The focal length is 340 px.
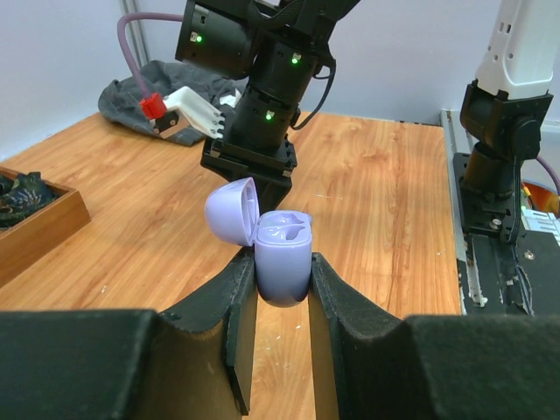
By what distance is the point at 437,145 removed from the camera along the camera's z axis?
1.969ft

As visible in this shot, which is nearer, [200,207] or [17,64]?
[200,207]

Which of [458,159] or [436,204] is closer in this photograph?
[436,204]

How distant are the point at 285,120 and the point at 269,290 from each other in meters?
0.244

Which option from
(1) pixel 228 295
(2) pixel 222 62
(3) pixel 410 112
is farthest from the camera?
(3) pixel 410 112

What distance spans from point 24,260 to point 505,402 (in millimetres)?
461

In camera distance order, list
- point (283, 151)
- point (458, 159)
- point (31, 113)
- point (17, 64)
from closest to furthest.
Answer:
point (283, 151), point (458, 159), point (17, 64), point (31, 113)

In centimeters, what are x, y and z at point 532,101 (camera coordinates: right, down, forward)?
(27.1, -12.2, 37.0)

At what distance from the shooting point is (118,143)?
2.015 ft

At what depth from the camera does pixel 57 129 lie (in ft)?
2.225

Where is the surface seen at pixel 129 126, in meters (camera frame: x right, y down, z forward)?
(-0.286, -0.159, 0.625)

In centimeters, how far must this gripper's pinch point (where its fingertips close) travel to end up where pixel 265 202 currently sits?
23.6

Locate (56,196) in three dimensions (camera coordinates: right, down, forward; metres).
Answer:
(-0.282, -0.021, 0.417)

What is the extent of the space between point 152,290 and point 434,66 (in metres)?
0.669

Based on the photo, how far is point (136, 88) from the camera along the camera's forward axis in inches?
25.88

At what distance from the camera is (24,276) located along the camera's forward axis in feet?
1.207

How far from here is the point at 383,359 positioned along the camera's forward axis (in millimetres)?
43

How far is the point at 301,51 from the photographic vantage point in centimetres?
28.7

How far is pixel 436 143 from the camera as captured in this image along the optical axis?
61.0 cm

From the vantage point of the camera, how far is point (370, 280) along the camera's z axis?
36.0 cm

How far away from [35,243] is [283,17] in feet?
1.160

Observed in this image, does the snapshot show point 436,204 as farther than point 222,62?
Yes

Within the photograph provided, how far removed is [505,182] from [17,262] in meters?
0.585

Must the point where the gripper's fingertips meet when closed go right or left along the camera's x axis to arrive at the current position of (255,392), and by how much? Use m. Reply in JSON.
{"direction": "left", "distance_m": 0.023}

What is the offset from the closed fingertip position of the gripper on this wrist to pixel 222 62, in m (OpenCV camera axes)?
(-0.053, -0.146, 0.140)

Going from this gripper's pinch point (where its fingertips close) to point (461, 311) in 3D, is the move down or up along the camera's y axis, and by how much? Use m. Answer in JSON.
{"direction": "down", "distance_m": 0.077}

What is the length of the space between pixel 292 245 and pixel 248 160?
0.806ft
